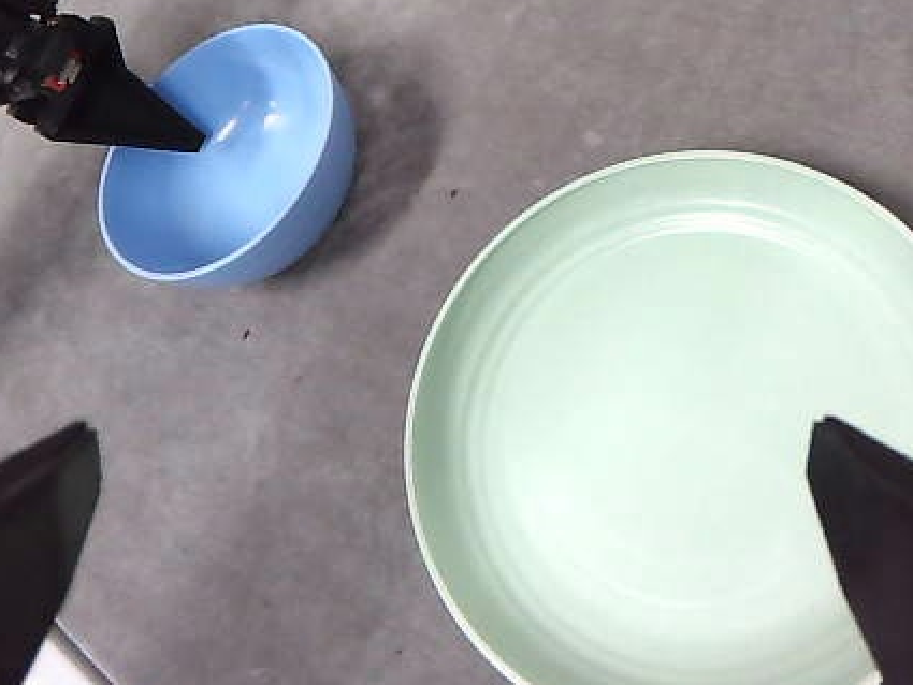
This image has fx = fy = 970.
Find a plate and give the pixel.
(694, 426)

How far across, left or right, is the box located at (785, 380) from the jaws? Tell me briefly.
I can't see the box here.

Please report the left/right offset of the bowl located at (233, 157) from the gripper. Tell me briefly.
About 11.4 cm left.

